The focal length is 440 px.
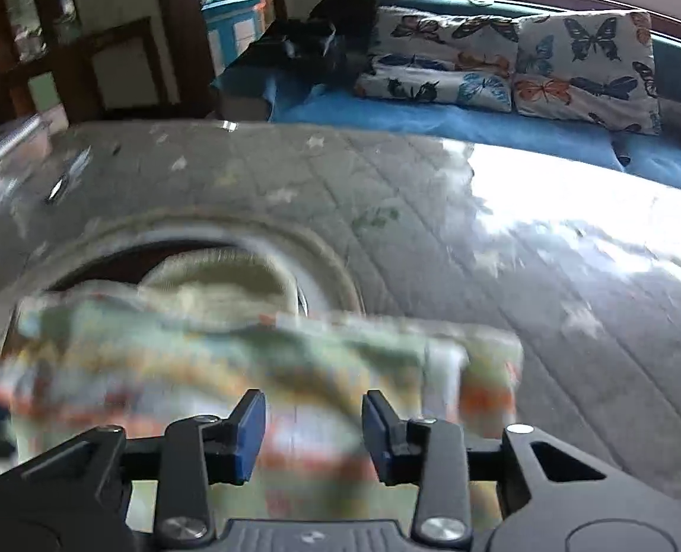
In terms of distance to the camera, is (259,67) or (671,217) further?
(259,67)

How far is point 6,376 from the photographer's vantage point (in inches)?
8.48

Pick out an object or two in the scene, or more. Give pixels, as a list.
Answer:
- clear plastic container (10,144)

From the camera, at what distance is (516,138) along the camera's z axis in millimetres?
1220

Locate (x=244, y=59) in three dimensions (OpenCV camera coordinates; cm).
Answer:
(-32.3, -75.5, 137.2)

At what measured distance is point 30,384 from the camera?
0.21 metres

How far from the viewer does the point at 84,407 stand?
195mm

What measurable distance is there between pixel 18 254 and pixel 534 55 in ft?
5.55

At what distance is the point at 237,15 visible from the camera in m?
2.96

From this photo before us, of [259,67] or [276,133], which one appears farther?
[259,67]

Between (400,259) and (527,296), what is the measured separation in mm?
85

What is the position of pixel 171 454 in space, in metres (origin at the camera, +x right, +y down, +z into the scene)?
(-0.032, 0.034, 0.074)

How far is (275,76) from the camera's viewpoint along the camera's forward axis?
1.34m

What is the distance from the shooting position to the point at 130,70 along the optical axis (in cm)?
244.4

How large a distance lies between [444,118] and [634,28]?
89.3 centimetres

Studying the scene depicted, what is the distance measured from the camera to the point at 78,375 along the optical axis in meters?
0.21

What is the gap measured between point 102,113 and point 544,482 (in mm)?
3452

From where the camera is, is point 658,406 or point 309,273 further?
point 309,273
